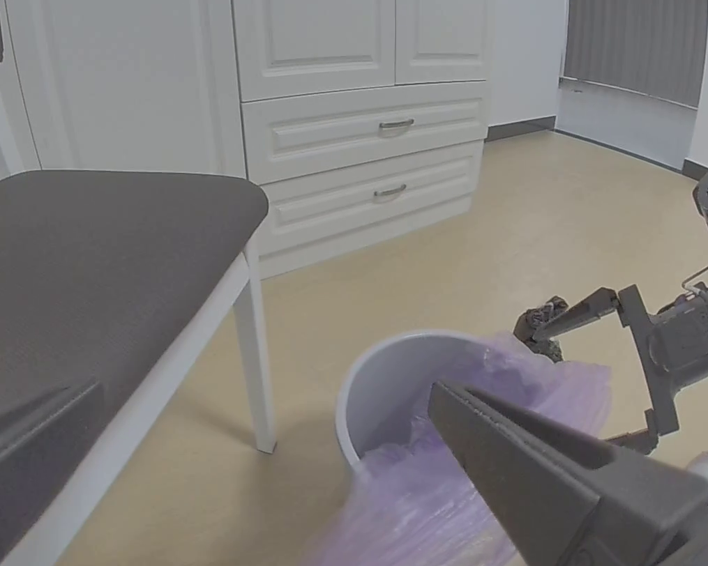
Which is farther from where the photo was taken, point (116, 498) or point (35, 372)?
point (116, 498)

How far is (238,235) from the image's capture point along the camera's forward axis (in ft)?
0.818

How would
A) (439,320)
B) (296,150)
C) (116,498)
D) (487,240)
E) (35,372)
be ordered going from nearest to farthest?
1. (35,372)
2. (116,498)
3. (296,150)
4. (439,320)
5. (487,240)

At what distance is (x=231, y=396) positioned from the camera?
0.629 metres

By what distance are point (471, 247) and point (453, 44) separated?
1.891 ft

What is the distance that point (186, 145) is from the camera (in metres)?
0.604

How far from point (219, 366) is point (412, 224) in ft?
2.347

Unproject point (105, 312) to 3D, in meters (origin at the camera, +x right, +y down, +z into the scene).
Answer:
(-0.123, 0.020, 0.156)

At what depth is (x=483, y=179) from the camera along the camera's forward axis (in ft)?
5.056

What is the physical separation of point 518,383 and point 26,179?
601 millimetres

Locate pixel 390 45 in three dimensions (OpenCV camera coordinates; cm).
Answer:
(11.2, -54.5, 74.3)

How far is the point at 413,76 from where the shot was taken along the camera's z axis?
0.824m

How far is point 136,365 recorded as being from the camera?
5.87 inches

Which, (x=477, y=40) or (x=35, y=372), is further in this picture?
(x=477, y=40)

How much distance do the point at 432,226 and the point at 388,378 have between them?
2.656ft

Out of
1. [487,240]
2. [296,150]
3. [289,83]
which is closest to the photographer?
[289,83]

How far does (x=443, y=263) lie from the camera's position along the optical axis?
3.343 feet

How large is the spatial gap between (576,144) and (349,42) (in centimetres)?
207.5

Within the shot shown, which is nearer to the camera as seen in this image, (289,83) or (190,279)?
(190,279)

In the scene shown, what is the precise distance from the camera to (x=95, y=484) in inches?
6.09

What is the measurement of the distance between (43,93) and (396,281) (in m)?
0.875

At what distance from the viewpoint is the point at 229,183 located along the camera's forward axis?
29.8cm

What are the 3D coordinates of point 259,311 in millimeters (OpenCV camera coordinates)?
(-102, 33, 389)
